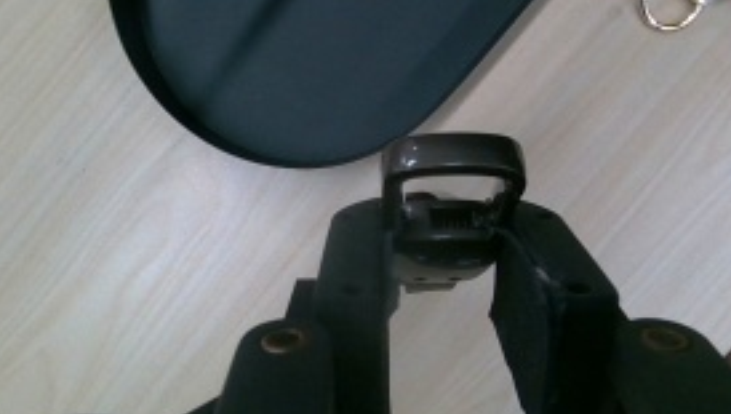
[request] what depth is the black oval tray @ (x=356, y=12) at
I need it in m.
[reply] ~0.259 m.
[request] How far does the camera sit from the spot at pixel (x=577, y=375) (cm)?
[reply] ~7.7 cm.
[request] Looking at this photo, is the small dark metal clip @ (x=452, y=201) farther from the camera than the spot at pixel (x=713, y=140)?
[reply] No.
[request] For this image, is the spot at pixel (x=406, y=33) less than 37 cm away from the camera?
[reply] Yes.
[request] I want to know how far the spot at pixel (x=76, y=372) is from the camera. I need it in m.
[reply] ~0.282 m.
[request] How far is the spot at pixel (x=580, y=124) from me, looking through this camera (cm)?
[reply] ~26.3 cm.
